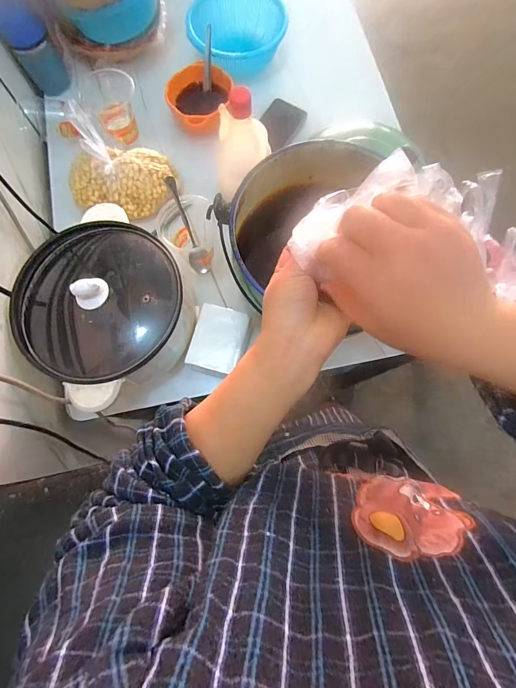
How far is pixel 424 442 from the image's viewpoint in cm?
130.2

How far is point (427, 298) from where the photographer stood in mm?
216

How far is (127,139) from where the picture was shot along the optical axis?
636 mm

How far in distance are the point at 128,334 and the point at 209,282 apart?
165mm

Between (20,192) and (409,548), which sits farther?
(20,192)

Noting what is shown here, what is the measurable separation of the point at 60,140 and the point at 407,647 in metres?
0.857

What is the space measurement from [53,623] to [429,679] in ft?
0.610

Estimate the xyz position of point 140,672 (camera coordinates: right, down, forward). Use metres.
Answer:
(-0.045, 0.126, 0.140)

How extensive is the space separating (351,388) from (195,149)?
3.107 ft

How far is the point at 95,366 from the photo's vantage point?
0.519m

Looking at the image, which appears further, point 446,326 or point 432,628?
point 446,326

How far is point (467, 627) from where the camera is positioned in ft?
0.534

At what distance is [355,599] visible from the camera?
0.584ft

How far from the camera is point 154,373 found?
55.9 cm

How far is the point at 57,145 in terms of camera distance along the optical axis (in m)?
0.668

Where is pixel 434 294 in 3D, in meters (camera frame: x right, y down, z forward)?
(0.105, -0.030, 0.214)

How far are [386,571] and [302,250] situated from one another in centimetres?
20.9

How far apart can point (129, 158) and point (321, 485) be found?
1.976 feet

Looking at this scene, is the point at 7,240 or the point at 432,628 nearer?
the point at 432,628

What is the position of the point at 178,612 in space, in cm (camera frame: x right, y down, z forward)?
(-3.7, 12.3, 16.6)

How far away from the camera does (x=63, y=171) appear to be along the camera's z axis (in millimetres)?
671

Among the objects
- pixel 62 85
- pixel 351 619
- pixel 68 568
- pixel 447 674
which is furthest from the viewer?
pixel 62 85

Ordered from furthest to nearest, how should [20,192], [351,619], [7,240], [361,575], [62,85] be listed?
1. [62,85]
2. [20,192]
3. [7,240]
4. [361,575]
5. [351,619]
